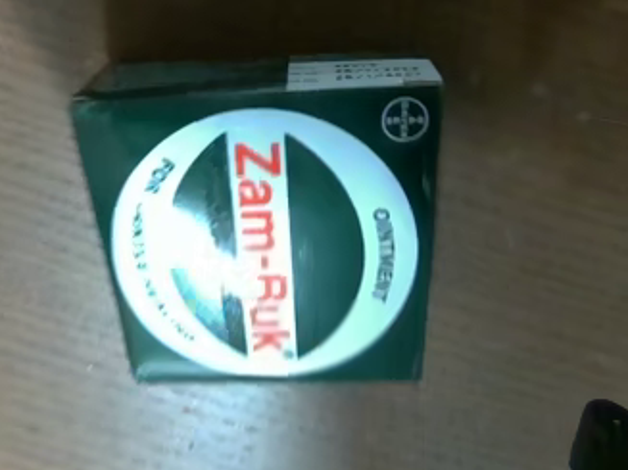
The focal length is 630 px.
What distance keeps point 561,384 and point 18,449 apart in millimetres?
149

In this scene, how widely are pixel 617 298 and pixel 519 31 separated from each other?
0.222 feet

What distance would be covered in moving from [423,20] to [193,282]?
0.066 m

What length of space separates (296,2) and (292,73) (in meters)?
0.018

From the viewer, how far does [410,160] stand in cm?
10.5

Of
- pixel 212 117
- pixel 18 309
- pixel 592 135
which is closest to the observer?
pixel 212 117

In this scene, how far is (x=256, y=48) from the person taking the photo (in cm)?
12.1

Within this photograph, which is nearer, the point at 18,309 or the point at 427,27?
the point at 427,27

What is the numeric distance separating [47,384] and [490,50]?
0.445 feet

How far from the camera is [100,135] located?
0.336 ft

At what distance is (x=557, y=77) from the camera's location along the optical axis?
0.124 m

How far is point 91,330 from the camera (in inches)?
6.05

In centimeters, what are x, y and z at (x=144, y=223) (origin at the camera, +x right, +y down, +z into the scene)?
(-3.0, -0.2, 11.0)

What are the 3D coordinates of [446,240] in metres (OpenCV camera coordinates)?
(0.029, 0.001, 0.141)

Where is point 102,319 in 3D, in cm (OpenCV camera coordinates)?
(-5.3, 2.1, 15.2)

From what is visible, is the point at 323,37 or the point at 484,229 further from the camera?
the point at 484,229

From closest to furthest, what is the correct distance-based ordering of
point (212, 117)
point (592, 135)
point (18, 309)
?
1. point (212, 117)
2. point (592, 135)
3. point (18, 309)

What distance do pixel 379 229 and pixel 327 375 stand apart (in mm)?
34

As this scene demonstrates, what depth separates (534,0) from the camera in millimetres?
117

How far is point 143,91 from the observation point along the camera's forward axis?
10.3 centimetres

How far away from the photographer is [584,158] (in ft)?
0.433

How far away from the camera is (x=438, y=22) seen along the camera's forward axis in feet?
0.389

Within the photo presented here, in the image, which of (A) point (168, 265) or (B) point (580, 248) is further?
(B) point (580, 248)
